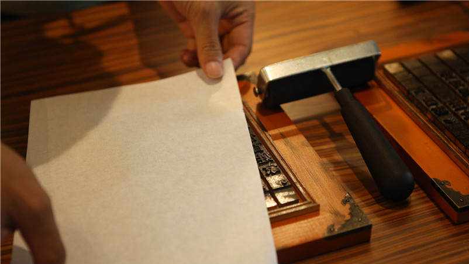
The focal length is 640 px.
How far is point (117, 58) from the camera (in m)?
0.800
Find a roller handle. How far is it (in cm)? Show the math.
Location: (376, 150)
Edge pixels: (340, 90), (405, 198)
Span in the image = sqrt((405 - 340)^2 + (198 - 90)^2) = 126 px
Physical span: about 11.1 cm
Depth = focal length * physical span / span in the image = 640 * 11.1 / 126 = 56.4 cm
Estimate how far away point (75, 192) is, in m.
0.564
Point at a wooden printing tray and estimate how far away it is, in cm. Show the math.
Location: (313, 186)
Edge pixels: (249, 82), (334, 249)
Span in the image = sqrt((334 - 249)^2 + (249 - 82)^2) = 187 px
Physical span: about 16.2 cm
Depth = focal length * physical span / span in the image = 640 * 16.2 / 187 = 55.4 cm
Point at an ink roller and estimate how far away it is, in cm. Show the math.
Location: (352, 110)
Edge pixels: (299, 58), (413, 187)
Span in the image = sqrt((413 - 299)^2 + (187 - 58)^2) = 172 px
Physical span: about 17.4 cm
Depth = focal length * physical span / span in the image = 640 * 17.4 / 172 = 64.7 cm
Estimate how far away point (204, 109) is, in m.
0.645
